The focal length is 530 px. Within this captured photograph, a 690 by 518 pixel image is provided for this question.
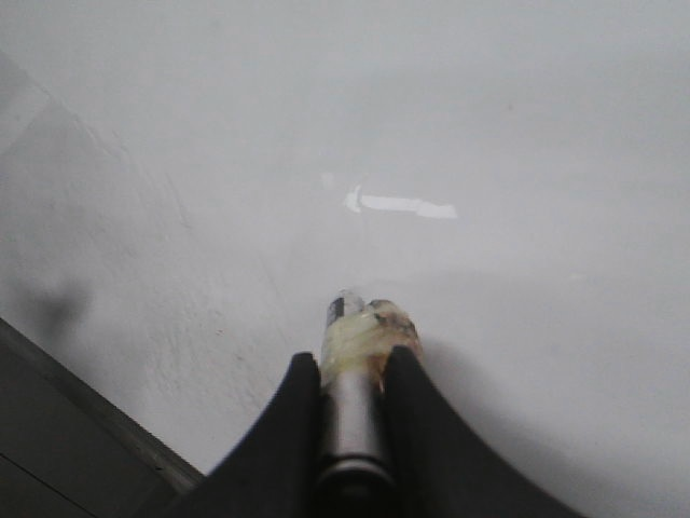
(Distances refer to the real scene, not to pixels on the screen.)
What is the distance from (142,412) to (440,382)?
23.1 centimetres

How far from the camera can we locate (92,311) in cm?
38.6

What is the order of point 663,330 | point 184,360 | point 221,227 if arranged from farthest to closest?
point 184,360
point 221,227
point 663,330

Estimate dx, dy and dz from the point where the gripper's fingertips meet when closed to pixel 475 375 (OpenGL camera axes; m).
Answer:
(0.043, -0.012, -0.066)

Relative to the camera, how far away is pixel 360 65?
20.8cm

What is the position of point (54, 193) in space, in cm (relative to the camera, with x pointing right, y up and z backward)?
(-23.1, 4.2, -41.8)

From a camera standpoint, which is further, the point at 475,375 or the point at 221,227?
the point at 221,227

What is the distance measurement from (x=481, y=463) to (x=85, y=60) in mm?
389

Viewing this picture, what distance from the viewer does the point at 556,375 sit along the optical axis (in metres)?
0.165

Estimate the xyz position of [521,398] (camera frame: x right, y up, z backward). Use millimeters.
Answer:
(56, -49, -173)

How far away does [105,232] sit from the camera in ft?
1.202

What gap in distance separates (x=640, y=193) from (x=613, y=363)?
0.161ft

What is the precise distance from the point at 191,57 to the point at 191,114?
1.17 inches

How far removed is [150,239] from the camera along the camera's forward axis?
0.328 meters

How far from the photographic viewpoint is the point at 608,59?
0.150m

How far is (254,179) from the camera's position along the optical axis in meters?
0.255

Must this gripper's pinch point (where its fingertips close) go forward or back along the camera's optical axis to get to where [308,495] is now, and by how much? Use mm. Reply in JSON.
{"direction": "back", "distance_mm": 43}

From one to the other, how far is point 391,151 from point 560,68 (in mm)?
65

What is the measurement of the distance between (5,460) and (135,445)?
809 mm

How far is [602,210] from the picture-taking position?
0.153 metres

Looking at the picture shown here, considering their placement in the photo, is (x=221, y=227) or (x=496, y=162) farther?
(x=221, y=227)

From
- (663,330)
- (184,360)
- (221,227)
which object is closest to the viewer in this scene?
(663,330)

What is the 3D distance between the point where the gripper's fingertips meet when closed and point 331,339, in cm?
1.3

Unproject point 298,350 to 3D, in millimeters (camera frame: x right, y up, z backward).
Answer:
(-24, -47, -242)

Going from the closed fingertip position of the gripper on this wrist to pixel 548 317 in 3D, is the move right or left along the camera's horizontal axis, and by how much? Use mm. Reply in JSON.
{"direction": "right", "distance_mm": 61}

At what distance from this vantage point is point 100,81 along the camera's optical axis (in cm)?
35.5

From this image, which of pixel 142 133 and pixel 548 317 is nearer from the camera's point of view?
pixel 548 317
